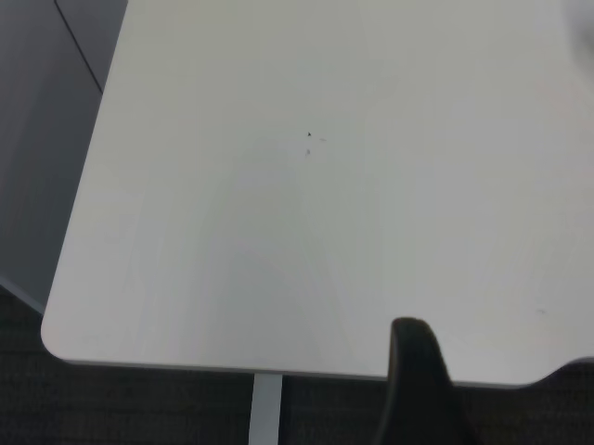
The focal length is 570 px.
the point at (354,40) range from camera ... 622 millimetres
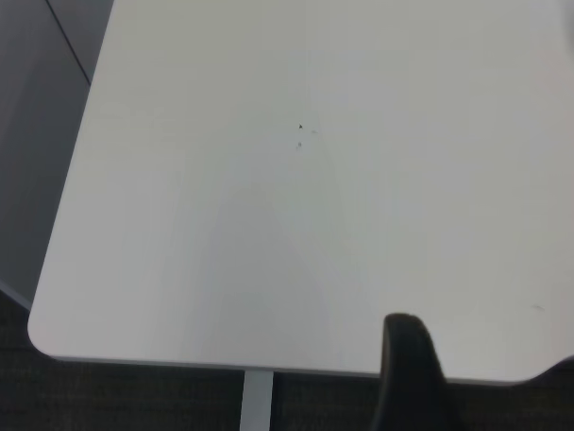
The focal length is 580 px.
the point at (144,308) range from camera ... 493 millimetres
